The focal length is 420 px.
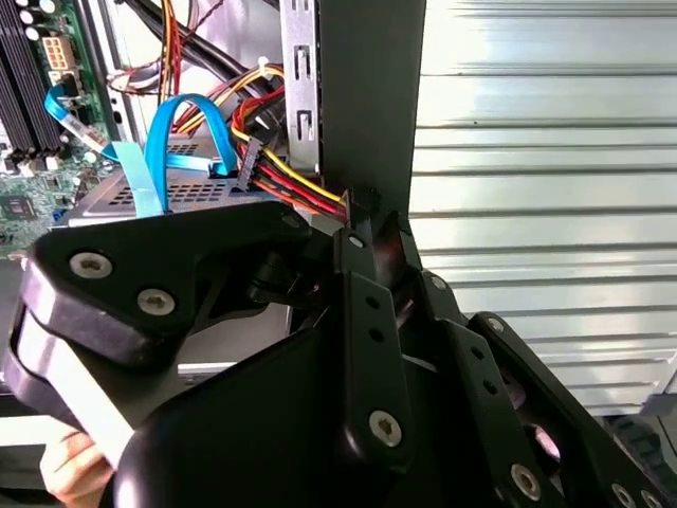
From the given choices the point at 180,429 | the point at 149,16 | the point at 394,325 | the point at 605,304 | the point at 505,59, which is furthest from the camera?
the point at 605,304

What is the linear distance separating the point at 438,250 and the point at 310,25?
28.6 cm

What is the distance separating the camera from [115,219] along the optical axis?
200mm

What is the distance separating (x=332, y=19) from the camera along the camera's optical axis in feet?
0.45

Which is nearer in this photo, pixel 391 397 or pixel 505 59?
pixel 391 397

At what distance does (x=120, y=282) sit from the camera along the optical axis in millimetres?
71

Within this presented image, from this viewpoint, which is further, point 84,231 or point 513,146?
point 513,146

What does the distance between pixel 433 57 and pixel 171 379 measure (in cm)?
30.4

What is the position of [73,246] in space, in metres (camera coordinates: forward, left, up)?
(0.073, 0.046, 0.001)

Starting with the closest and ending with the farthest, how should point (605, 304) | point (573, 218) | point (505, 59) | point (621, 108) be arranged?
point (505, 59) < point (621, 108) < point (573, 218) < point (605, 304)

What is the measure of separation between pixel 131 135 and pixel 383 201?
0.23m

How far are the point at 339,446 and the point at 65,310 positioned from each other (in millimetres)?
48

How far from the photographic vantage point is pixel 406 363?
0.10 metres

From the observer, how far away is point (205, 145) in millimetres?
276

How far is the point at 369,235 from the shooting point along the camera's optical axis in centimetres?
13.3

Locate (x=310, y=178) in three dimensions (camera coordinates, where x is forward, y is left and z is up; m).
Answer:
(0.170, 0.011, 0.030)

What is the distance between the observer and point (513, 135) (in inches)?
13.47

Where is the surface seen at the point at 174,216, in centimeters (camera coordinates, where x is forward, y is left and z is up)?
(9.3, 3.6, 0.8)

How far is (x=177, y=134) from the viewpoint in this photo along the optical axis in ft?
0.97

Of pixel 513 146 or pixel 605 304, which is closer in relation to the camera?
pixel 513 146

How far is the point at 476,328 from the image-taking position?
0.12 metres

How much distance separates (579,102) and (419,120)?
5.06 inches
